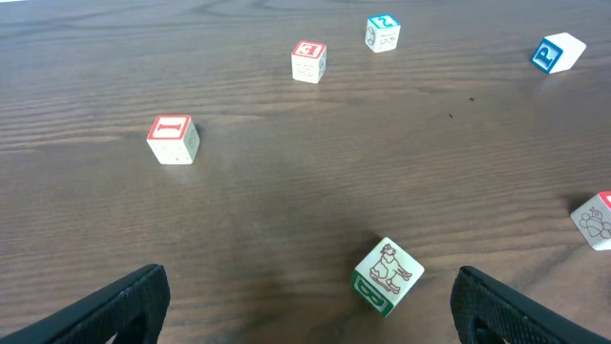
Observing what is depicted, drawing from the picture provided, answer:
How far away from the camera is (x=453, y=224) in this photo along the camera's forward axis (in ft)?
0.760

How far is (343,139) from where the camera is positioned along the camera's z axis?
0.287 m

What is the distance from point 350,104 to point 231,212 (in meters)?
0.163

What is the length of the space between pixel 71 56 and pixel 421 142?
423 millimetres

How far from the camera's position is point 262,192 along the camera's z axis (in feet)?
0.826

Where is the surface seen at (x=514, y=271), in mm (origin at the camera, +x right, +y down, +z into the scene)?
(140, 67, 208)

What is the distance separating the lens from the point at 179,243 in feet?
0.739

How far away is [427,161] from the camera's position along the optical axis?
0.269 meters

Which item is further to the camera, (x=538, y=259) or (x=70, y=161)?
(x=70, y=161)

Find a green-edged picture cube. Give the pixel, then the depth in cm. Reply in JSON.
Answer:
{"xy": [388, 277], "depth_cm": 17.8}

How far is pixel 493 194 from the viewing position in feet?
0.811

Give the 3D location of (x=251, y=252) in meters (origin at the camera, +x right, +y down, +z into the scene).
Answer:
(-0.040, 0.057, 0.220)

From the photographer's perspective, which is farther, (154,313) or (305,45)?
(305,45)

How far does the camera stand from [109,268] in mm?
214

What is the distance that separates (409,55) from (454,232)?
23.3cm

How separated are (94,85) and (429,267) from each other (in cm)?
38.3

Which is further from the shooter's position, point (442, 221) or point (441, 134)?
point (441, 134)

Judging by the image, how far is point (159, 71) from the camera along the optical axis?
358mm
